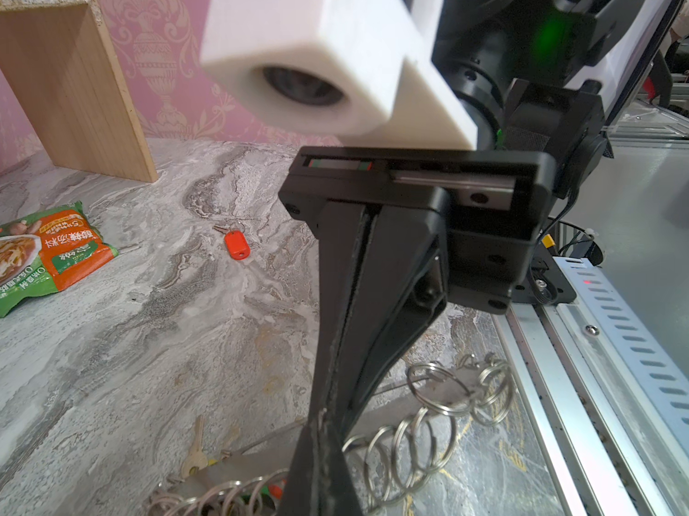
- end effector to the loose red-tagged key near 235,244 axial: 0.269 m
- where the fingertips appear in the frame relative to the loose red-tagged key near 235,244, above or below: below
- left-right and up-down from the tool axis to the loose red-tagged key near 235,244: 0.093 m to the left, 0.054 m down
